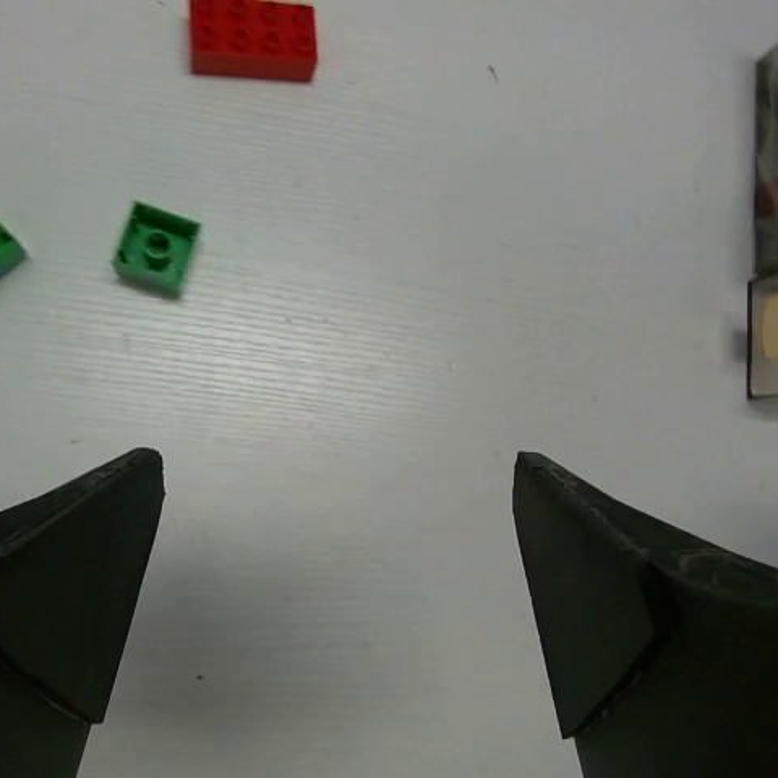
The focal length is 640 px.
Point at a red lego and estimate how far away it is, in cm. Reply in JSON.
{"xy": [248, 39], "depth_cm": 31.2}
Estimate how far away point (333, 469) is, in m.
0.32
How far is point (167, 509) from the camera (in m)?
0.30
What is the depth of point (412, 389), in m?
0.34
